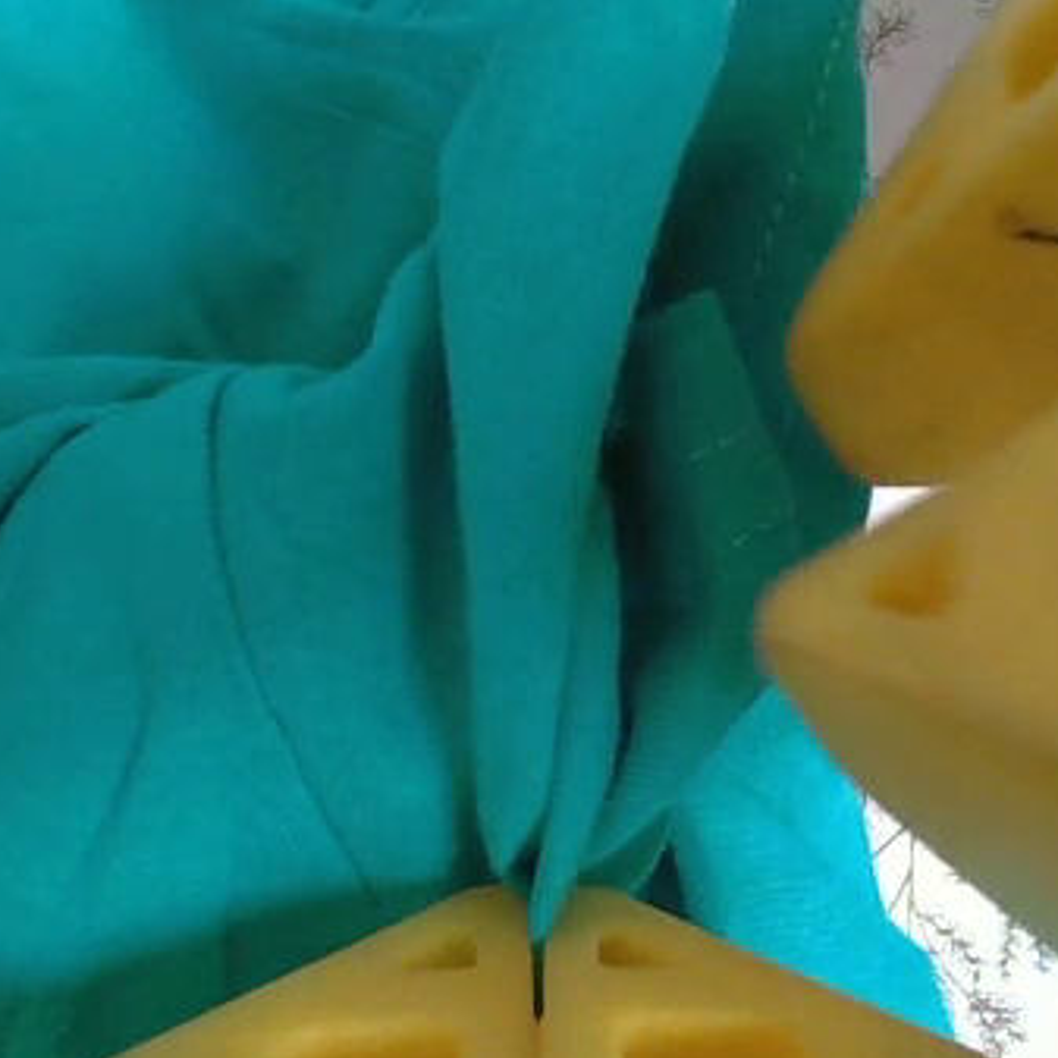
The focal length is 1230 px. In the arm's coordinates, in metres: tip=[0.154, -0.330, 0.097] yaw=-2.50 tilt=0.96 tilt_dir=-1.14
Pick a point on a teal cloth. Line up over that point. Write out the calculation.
Teal cloth: at (164, 469)
Spot straight below the gripper: (536, 948)
Gap right in the picture ≈ -0.032 m
Gap up in the picture ≈ 0.036 m
Picture right, in the arm's axes = (cos(yaw), sin(yaw)) = (cos(-2.50), sin(-2.50)) = (-0.801, -0.598)
Picture up, in the arm's axes = (-sin(yaw), cos(yaw)) = (0.598, -0.801)
Move = gap right × picture right + gap up × picture up = -0.032 × (-0.801, -0.598) + 0.036 × (0.598, -0.801) = (0.047, -0.010) m
Goal = tip + move = (0.154, -0.330) + (0.047, -0.010) = (0.201, -0.340) m
Distance to move = √(0.047² + (-0.010)²) = 0.048 m
Lined up before moving (within 0.02 m)? 0.048 ≥ 0.02, so no
